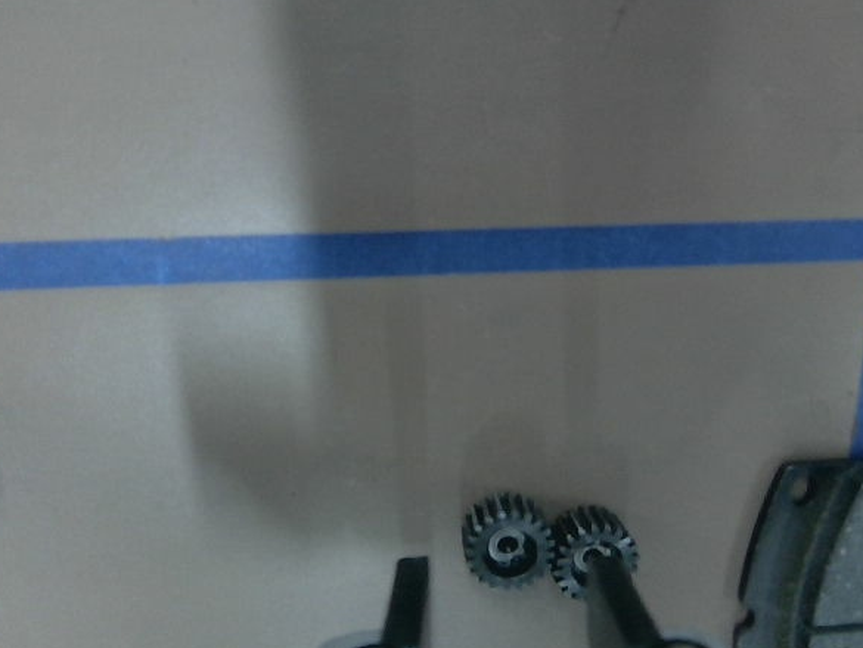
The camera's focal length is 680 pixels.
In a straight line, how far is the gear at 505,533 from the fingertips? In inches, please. roughly 0.9 in
